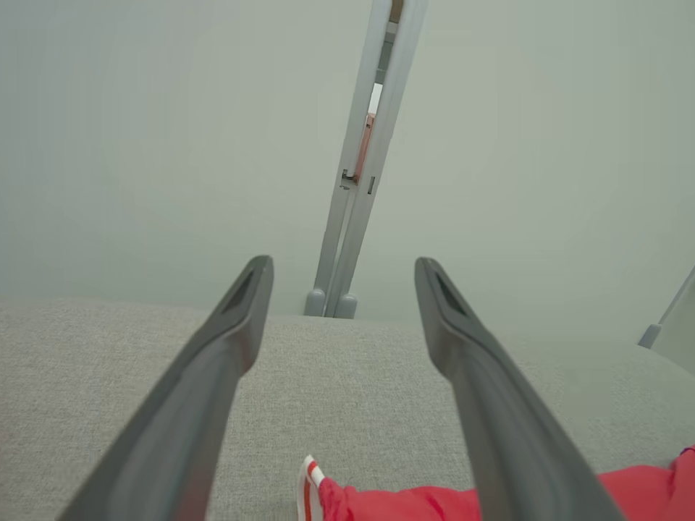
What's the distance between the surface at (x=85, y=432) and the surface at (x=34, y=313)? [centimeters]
18.8 centimeters
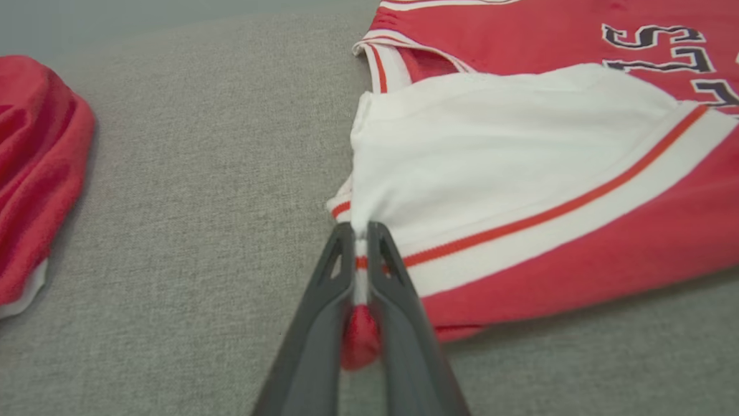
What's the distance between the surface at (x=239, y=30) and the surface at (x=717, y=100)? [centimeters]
32.6 centimeters
